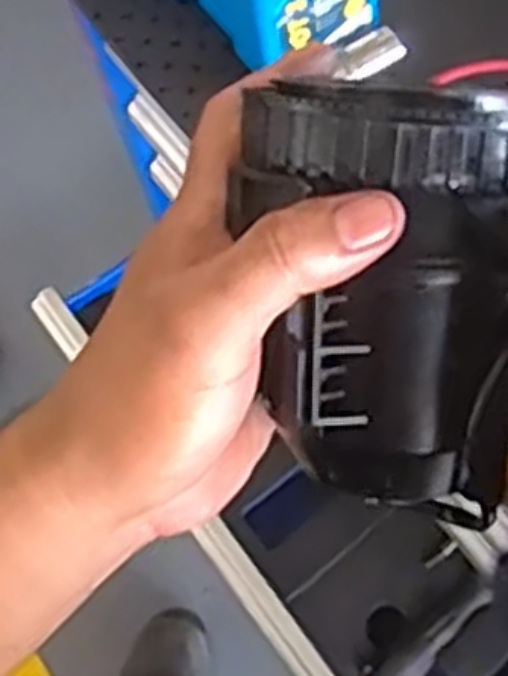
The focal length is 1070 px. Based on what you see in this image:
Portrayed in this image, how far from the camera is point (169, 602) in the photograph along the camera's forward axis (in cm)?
141.3

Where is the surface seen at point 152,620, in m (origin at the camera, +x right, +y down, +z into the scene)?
(-0.119, 0.339, 1.405)

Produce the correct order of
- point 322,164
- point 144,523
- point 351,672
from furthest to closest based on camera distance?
point 351,672 > point 144,523 > point 322,164

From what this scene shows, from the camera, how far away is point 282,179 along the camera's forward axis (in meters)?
0.291

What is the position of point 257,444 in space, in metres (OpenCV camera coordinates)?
(0.002, 0.033, 0.351)

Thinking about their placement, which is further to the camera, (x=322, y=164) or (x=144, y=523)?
(x=144, y=523)

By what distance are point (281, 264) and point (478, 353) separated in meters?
0.071

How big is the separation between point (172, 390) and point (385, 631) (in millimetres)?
535

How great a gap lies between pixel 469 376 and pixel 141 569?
3.802 ft

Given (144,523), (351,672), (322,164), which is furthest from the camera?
(351,672)

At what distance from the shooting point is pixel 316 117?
10.98 inches

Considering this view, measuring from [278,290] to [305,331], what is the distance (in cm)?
2.6

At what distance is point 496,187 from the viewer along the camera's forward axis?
282 mm

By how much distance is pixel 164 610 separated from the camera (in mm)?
1410

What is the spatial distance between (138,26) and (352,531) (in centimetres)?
39.6

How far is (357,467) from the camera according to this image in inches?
12.44

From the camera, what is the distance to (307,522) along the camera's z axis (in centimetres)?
82.0

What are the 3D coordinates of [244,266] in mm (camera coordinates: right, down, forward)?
(-2, -18, 268)

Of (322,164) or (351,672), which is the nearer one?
(322,164)

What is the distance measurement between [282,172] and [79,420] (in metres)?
0.085

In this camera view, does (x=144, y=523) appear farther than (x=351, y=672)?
No

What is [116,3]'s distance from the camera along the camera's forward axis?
2.056ft

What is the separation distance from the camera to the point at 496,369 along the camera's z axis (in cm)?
29.9
